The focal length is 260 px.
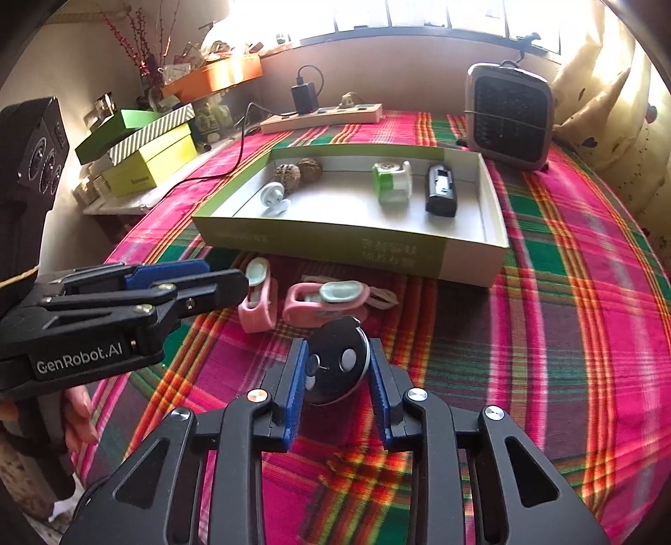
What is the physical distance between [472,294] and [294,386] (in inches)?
4.81

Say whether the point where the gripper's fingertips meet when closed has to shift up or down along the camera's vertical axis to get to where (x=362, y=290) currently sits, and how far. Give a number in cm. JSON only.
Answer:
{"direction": "up", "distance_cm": 3.2}

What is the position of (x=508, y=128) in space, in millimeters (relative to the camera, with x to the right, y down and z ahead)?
(208, -181, 213)

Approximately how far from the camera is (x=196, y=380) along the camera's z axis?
0.137 meters

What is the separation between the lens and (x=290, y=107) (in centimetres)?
60.2

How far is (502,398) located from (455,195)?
0.156 metres

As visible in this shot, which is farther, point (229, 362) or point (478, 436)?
point (229, 362)

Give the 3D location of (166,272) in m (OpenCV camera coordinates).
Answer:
(-0.103, -0.006, 0.135)

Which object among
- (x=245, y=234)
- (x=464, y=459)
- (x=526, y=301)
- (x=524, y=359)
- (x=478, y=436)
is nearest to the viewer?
(x=478, y=436)

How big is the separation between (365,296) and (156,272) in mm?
125

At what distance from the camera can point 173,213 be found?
301 mm

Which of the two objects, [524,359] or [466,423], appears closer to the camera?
[466,423]

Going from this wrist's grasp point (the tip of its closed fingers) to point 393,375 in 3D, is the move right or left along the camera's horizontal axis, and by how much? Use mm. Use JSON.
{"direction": "right", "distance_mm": 21}

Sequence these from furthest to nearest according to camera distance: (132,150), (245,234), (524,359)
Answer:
1. (132,150)
2. (245,234)
3. (524,359)

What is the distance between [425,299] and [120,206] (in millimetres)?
642

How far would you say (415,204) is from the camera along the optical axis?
0.693 ft

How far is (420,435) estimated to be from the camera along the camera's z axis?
6.2 centimetres

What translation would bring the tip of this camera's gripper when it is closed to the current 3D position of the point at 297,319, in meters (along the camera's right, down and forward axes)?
(-0.021, -0.015, 0.012)

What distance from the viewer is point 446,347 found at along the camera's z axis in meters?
0.128

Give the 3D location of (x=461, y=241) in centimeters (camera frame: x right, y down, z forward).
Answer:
(6.9, -2.1, 12.7)

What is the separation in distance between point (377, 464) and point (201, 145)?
0.730 meters

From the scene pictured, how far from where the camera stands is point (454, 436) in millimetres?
56

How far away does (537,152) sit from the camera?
20.7 cm

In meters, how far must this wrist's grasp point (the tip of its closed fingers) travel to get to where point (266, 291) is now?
0.054

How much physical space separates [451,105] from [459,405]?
618mm

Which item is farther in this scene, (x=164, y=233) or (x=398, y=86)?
(x=398, y=86)

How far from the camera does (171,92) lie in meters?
0.456
